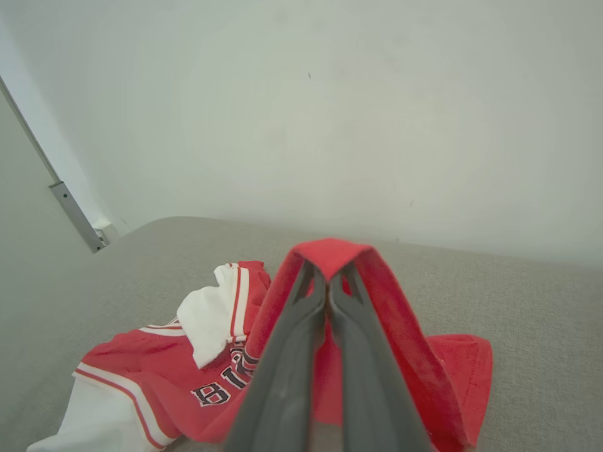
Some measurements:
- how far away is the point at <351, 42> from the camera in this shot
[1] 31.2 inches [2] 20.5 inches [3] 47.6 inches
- [2]
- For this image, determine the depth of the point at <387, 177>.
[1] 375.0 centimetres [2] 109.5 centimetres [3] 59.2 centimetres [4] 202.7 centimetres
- [3]
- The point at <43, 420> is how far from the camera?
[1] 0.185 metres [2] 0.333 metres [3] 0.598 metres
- [2]
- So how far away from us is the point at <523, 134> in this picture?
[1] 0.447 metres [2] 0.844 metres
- [1]
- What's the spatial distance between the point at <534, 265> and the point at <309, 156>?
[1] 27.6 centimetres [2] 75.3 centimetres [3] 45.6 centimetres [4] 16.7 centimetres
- [3]
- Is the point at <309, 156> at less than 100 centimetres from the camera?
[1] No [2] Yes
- [2]
